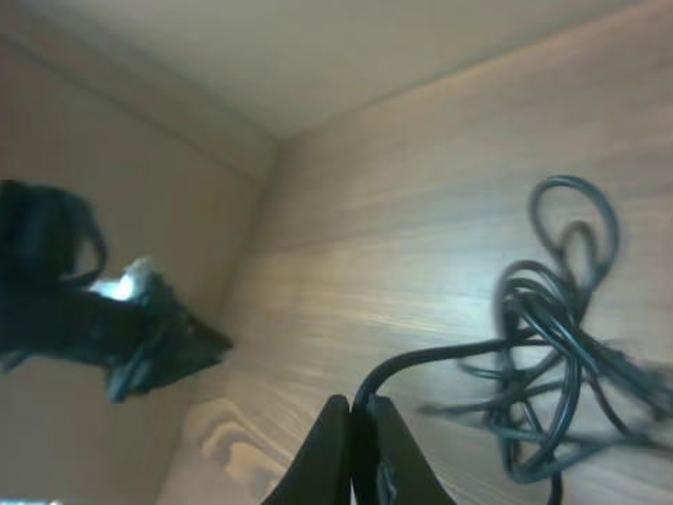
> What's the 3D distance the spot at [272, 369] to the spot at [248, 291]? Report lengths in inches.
A string stretched from the spot at [272, 369] to the spot at [248, 291] would measure 7.9 inches.
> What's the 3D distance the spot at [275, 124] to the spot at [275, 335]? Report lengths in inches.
A string stretched from the spot at [275, 124] to the spot at [275, 335] would measure 18.0 inches.
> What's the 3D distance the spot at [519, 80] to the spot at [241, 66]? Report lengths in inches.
A string stretched from the spot at [519, 80] to the spot at [241, 66] would measure 19.2 inches.
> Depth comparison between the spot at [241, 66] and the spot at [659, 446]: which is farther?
Between the spot at [659, 446] and the spot at [241, 66], the one that lies farther from the camera is the spot at [241, 66].
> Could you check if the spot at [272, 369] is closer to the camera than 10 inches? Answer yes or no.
No
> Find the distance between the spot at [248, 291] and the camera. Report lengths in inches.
The camera is separated from the spot at [248, 291] by 34.7 inches.
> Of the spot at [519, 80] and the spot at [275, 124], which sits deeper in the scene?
Between the spot at [519, 80] and the spot at [275, 124], the object deeper in the scene is the spot at [275, 124].
